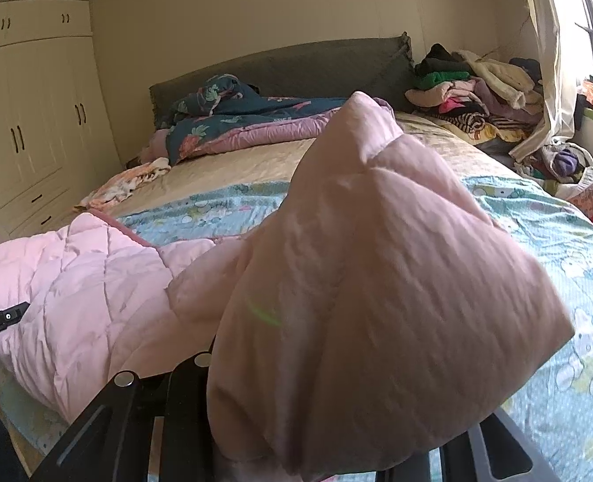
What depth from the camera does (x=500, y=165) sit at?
61.8 cm

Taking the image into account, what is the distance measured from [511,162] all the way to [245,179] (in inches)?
58.61

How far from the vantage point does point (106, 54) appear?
176.1 centimetres

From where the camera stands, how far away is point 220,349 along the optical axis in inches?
2.74

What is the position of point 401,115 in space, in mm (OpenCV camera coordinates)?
(657, -780, 1476)

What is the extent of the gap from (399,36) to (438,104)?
88.7 centimetres

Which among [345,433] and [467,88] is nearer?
[345,433]

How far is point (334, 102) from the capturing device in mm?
1262

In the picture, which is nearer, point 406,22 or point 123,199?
point 123,199

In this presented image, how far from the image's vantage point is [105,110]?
209.9 cm

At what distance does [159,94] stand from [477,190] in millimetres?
2399

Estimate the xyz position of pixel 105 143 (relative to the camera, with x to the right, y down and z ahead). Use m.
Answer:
(-1.992, -1.022, 2.178)

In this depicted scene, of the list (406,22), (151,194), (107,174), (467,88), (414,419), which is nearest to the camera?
(414,419)

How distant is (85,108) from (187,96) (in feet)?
4.95

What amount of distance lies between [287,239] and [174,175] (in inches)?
48.34

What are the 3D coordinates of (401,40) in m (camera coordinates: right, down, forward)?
(0.796, -1.519, 1.530)

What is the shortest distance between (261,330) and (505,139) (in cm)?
178.6

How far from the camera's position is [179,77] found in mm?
1903

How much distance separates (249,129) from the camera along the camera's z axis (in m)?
1.24

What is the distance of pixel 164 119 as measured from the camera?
1578 millimetres

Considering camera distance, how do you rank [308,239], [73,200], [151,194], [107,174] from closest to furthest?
[308,239], [151,194], [73,200], [107,174]

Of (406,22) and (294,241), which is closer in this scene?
(294,241)

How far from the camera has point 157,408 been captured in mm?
64
